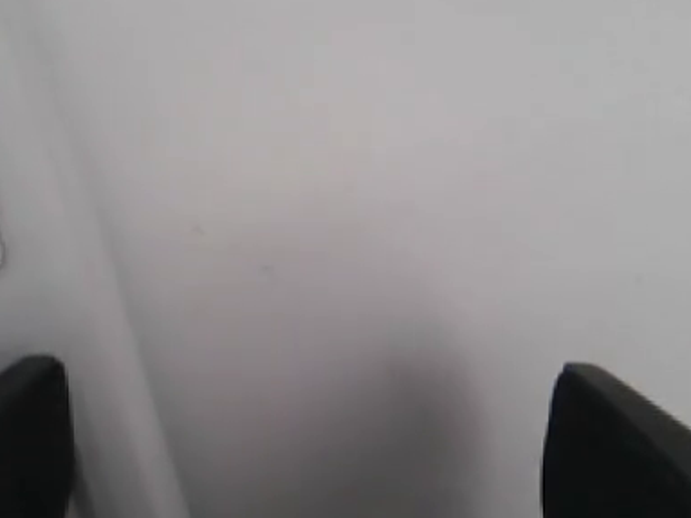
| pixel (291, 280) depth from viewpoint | 14.8 centimeters |
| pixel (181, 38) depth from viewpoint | 15.5 centimeters |
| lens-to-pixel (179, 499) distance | 13.7 centimeters |
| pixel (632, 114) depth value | 15.4 centimeters |
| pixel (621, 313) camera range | 14.9 centimeters |
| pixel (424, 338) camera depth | 14.7 centimeters |
